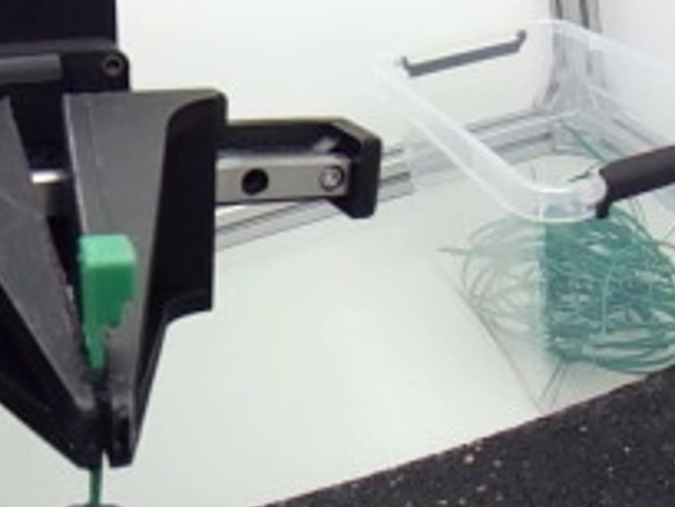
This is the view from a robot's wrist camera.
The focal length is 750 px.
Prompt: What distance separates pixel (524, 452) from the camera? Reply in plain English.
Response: Pixel (524, 452) is at a depth of 44.1 cm.

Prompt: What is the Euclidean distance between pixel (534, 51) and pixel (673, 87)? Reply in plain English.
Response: Pixel (534, 51) and pixel (673, 87) sit about 17.1 cm from each other.

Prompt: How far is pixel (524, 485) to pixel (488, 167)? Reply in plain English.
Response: The 3D distance between pixel (524, 485) and pixel (488, 167) comes to 17.9 cm.

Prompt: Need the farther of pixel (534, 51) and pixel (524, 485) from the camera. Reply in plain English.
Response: When pixel (534, 51) and pixel (524, 485) are compared by camera distance, the farther is pixel (534, 51).

